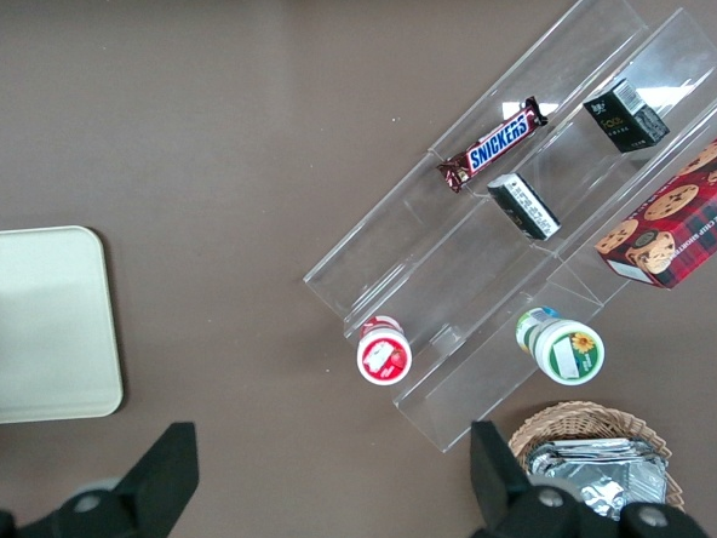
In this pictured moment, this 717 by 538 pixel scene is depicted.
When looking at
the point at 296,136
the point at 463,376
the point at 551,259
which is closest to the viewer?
the point at 551,259

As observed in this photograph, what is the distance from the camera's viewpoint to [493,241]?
0.614 meters

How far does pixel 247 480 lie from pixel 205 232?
13.42 inches

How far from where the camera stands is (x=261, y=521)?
67.0 cm

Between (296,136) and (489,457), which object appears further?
(296,136)

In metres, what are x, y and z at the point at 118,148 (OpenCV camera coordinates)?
(-0.305, -0.153, 0.616)

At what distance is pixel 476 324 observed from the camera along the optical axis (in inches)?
23.02

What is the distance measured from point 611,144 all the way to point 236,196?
0.471 meters

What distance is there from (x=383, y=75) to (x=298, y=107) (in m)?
0.113

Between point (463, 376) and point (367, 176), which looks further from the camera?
point (367, 176)

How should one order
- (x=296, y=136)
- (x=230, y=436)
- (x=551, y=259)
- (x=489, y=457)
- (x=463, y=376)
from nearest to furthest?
(x=489, y=457)
(x=551, y=259)
(x=463, y=376)
(x=296, y=136)
(x=230, y=436)

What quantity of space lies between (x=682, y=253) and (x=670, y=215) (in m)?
0.039

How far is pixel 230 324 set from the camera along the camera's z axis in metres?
0.641

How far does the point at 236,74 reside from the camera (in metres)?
0.601

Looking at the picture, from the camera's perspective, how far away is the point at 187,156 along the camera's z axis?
2.015ft

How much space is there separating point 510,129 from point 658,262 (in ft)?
0.696

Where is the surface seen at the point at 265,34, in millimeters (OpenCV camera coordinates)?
(-114, -290, 593)

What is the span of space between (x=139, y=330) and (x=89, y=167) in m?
0.218

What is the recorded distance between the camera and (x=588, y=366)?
0.378 m

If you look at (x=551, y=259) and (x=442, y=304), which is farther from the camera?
(x=442, y=304)

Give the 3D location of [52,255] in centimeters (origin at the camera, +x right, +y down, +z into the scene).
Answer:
(-39.6, -1.8, 63.5)

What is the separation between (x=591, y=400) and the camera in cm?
63.3

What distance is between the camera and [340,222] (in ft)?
2.034
